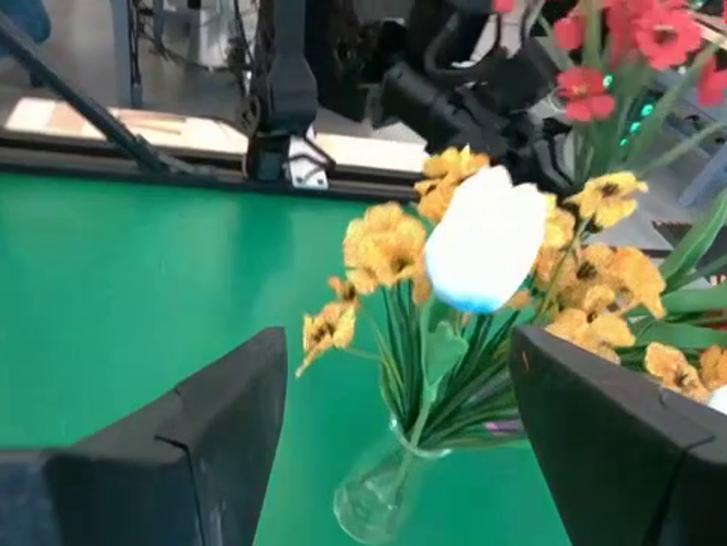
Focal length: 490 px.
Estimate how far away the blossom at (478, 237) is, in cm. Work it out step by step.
Actual span ≈ 3.2 cm
Endpoints: (444, 217), (530, 268)
Span in pixels = √((530 - 444)² + (268 - 217)²) = 100 px
Distance from the camera = focal length · actual span / span in pixels = 490 · 3.2 / 100 = 15.7 cm
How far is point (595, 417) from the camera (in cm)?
7.4
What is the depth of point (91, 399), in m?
0.41
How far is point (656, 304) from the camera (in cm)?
22.1
